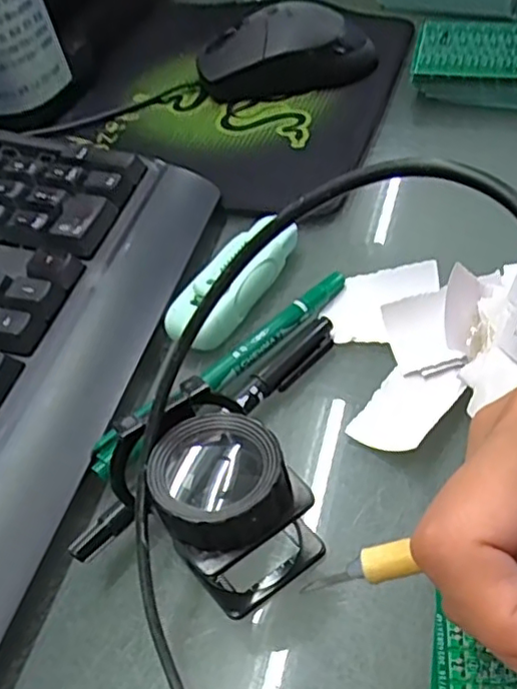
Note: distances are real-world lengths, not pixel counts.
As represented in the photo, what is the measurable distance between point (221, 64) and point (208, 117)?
0.031m

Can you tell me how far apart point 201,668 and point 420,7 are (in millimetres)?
517

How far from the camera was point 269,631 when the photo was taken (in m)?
0.187

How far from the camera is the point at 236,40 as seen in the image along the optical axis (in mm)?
451

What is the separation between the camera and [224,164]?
397mm

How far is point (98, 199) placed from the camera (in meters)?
0.334

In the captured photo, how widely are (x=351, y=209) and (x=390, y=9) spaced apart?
262 mm

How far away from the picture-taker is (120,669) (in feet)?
0.618

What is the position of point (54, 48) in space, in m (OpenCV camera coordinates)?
(-0.111, -0.161, 0.457)

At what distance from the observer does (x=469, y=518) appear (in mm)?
116

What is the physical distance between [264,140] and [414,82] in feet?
0.342

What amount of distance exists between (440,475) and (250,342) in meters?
0.101

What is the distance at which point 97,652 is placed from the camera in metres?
0.195

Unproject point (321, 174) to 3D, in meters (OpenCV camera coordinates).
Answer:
(0.040, -0.088, 0.379)

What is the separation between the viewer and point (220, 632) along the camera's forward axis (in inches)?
7.51

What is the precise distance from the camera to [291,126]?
42.8 centimetres

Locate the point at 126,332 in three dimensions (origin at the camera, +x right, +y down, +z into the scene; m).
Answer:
(-0.052, 0.001, 0.285)
